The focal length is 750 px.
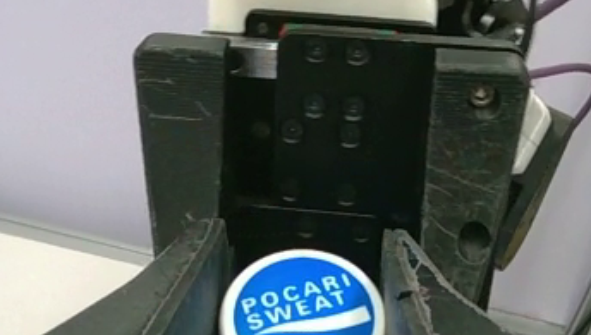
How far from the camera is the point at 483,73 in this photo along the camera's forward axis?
0.543 ft

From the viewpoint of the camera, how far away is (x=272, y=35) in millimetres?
192

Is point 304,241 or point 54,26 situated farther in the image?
point 54,26

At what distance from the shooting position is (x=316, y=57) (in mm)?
180

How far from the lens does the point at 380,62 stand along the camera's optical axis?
0.179m

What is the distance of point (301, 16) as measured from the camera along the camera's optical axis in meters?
0.189

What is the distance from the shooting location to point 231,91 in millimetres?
184

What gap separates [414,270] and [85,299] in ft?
2.905

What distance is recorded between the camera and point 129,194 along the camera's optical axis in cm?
104.6

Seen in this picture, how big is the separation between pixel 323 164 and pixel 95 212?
3.050ft

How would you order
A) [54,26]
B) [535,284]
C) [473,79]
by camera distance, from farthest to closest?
[535,284], [54,26], [473,79]

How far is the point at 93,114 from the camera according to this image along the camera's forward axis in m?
0.991

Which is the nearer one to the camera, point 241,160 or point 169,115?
point 169,115

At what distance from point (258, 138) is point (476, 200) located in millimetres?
59

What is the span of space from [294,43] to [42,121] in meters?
0.900

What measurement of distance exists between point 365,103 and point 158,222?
0.058 m

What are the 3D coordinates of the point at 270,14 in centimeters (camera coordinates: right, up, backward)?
(-0.6, 3.9, -19.0)

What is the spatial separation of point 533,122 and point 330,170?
1.141ft

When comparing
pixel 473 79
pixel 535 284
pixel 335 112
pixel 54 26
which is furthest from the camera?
pixel 535 284

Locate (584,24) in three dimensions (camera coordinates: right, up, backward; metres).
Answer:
(0.346, 0.170, -0.867)

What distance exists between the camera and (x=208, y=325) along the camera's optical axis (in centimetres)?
11.9

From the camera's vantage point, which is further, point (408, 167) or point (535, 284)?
point (535, 284)

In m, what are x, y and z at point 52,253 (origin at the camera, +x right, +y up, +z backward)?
(-0.321, -0.114, -1.005)
